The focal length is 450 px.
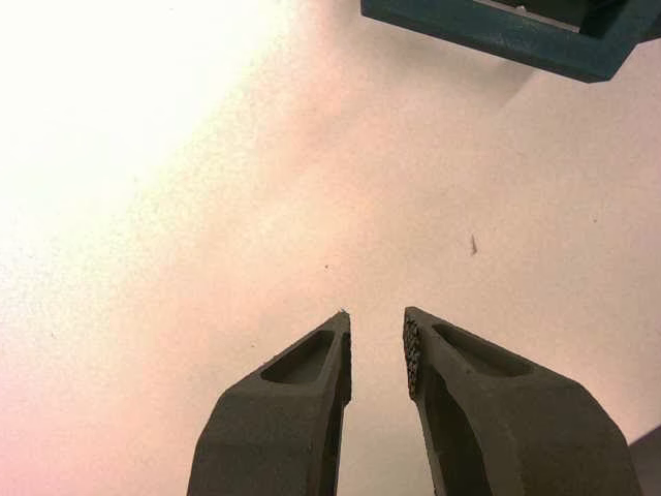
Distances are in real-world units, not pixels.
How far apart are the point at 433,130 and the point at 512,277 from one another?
0.118 m

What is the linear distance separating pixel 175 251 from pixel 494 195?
225 millimetres

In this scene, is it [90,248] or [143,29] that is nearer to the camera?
[143,29]

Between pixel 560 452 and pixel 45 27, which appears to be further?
pixel 45 27

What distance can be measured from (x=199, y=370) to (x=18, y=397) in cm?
15.5

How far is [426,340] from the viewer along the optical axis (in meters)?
0.113

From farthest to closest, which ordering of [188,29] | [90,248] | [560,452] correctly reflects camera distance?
[90,248]
[188,29]
[560,452]

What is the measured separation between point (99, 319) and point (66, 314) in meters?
0.025

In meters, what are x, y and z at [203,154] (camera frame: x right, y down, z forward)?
(-0.084, -0.062, 0.301)

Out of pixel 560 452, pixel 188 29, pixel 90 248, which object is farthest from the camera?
pixel 90 248

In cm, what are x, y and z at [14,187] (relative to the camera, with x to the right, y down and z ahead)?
(-21.8, -4.2, 31.6)

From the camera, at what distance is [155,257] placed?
324mm

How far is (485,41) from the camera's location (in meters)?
0.192

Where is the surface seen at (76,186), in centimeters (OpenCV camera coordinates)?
(-17.4, -4.2, 31.3)

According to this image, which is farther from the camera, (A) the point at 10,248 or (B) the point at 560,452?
(A) the point at 10,248

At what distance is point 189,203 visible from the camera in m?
0.311

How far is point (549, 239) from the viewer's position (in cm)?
30.2

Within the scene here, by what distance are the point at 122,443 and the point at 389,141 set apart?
32.5 centimetres

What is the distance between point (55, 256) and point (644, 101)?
41.3 cm

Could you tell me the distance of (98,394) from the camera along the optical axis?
362mm

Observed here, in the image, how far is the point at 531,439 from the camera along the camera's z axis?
0.068m

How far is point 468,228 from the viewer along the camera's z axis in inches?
11.94

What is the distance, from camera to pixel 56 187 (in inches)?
12.38
